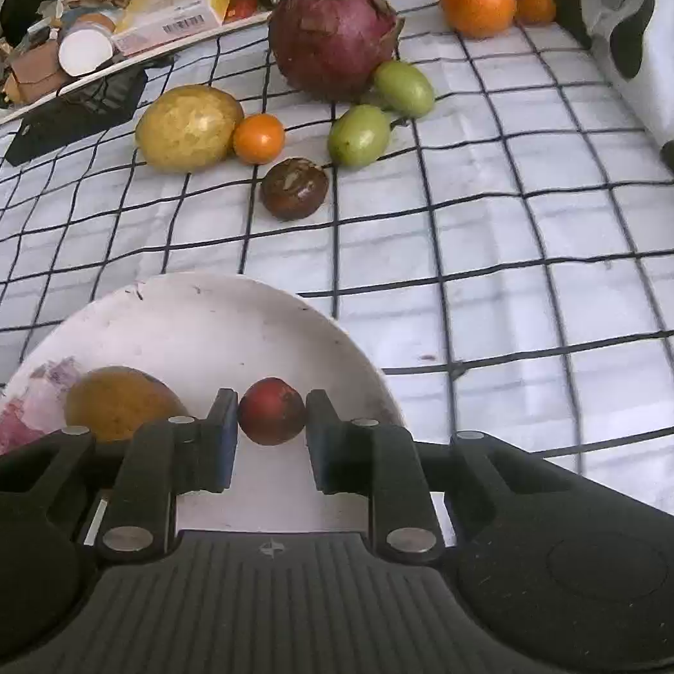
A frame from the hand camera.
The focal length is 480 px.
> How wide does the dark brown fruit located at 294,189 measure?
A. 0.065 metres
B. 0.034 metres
B
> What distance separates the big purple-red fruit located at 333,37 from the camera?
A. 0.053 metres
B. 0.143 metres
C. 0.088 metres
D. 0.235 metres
D
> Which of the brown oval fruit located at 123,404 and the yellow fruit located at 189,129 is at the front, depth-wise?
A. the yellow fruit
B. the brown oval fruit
B
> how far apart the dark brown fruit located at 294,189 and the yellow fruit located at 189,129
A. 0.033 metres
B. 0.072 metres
B
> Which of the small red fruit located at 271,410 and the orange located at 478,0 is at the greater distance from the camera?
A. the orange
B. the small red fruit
A
